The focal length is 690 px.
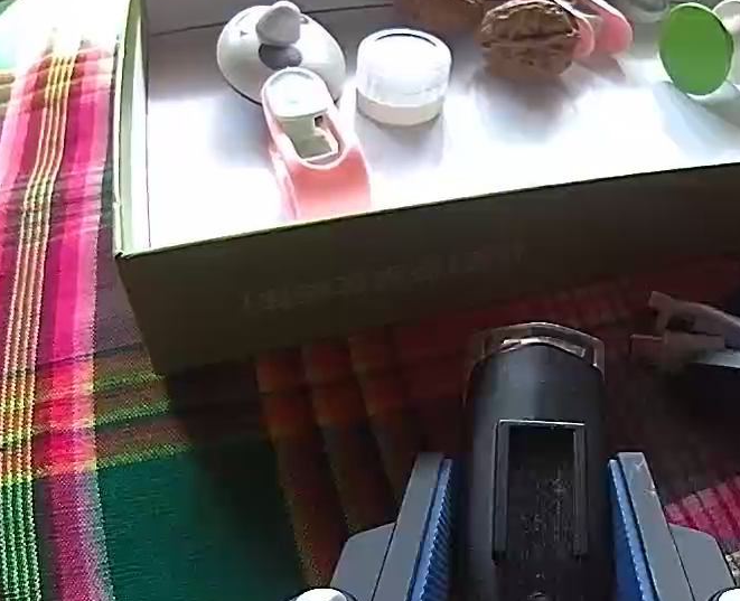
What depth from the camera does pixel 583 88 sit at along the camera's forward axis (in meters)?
0.215

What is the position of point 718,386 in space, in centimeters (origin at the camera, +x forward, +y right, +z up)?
(13.0, 7.2, -1.8)

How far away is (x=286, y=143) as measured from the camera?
157 mm

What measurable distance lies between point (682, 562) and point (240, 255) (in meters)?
0.088

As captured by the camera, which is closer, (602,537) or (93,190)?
(602,537)

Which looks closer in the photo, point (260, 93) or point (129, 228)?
point (129, 228)

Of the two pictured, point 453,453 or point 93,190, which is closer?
point 453,453

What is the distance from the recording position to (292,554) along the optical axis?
0.121 m

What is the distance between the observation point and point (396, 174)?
18.3cm

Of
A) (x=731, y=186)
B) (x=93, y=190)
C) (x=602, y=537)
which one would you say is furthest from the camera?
(x=93, y=190)

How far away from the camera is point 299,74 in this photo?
174 millimetres

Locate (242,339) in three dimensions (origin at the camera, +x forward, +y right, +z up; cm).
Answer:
(14.0, -2.6, -0.8)

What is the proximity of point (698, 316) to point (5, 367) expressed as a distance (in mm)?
157

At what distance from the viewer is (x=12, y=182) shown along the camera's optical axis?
181 mm

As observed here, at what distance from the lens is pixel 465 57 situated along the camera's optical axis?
0.730 ft

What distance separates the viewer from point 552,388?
11.5 cm

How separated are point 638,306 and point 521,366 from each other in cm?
5.4

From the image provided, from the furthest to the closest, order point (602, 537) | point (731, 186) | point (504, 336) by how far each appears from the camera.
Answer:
point (731, 186) > point (504, 336) > point (602, 537)

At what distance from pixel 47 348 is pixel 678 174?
0.147 metres

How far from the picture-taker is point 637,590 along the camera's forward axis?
0.079 m

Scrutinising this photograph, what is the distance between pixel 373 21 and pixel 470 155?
3.15 inches

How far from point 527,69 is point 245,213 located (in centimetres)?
10.1

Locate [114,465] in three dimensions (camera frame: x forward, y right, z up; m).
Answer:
(0.131, -0.053, -0.032)
